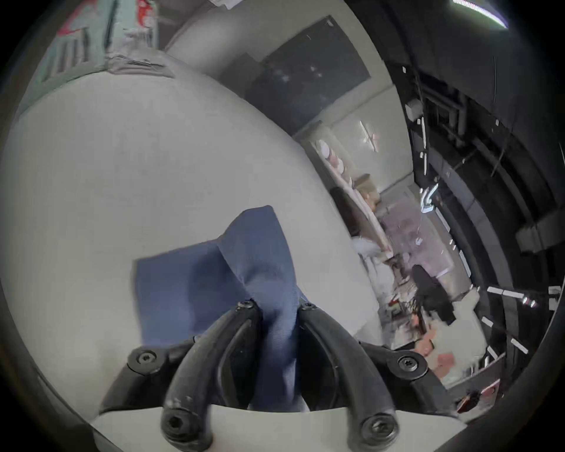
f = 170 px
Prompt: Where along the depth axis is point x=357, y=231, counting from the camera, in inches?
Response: ~72.0 in

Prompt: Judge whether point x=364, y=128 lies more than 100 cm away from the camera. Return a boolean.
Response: true

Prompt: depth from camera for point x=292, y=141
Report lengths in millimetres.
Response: ~1282 mm

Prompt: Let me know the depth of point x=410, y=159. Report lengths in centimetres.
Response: ~407.8 cm

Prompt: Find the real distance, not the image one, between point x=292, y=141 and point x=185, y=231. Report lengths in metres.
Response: ~1.299 m

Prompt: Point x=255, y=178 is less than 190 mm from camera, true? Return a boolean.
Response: false

